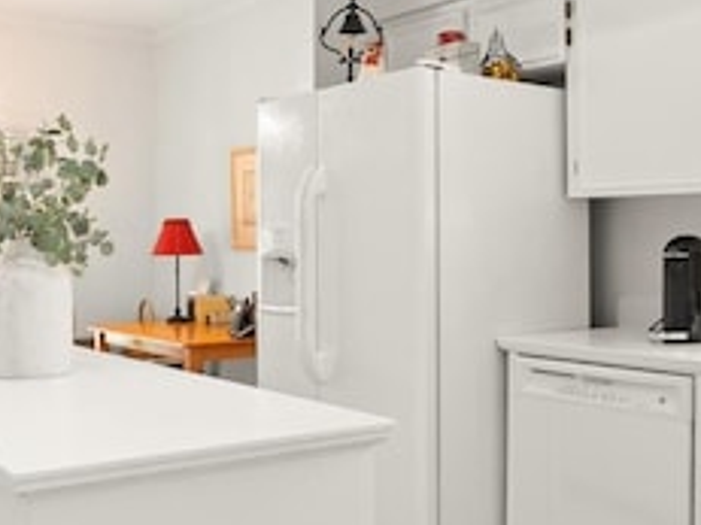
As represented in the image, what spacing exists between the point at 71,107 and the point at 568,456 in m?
4.43

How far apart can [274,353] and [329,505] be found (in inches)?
81.2

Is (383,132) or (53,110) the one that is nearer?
(383,132)

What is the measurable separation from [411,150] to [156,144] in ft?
12.7

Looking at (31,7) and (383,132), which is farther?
(31,7)

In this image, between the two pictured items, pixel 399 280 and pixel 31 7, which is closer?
pixel 399 280

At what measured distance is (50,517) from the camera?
4.86 feet

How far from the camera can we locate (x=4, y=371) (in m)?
2.32

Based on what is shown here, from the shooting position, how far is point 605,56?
3.44 metres

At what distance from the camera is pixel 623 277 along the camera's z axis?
3.75 metres

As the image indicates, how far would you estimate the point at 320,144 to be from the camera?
363cm

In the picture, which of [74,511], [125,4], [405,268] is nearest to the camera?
[74,511]

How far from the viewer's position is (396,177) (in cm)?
332

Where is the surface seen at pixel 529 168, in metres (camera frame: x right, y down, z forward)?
(0.62, -0.33, 3.52)

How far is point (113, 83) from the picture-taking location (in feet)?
21.8

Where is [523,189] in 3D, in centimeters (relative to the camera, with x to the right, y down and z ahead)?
(60, -25, 351)

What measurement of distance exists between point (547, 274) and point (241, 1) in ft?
10.2

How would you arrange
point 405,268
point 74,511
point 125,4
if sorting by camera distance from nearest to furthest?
point 74,511, point 405,268, point 125,4

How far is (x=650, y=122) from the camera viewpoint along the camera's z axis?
10.8 feet

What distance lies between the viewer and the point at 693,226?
3499 millimetres

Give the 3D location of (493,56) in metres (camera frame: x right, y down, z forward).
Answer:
(0.52, -0.76, 3.68)

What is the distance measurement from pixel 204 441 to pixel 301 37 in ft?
13.4

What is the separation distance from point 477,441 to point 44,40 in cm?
429
